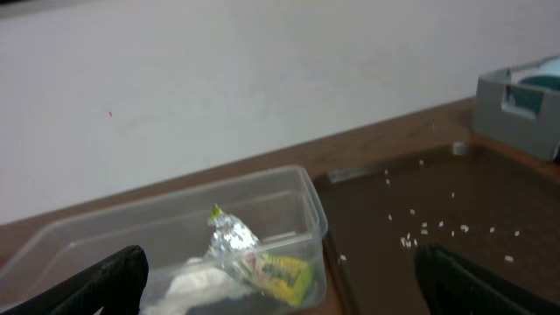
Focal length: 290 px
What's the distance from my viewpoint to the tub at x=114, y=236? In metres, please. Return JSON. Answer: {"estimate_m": 0.362}
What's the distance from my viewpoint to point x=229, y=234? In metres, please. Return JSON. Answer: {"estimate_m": 0.331}
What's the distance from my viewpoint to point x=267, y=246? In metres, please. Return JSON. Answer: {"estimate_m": 0.235}
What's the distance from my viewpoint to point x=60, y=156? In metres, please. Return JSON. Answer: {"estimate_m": 0.558}
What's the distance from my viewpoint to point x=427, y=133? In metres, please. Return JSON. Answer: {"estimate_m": 0.571}
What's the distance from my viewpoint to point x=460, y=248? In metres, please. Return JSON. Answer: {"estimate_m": 0.304}
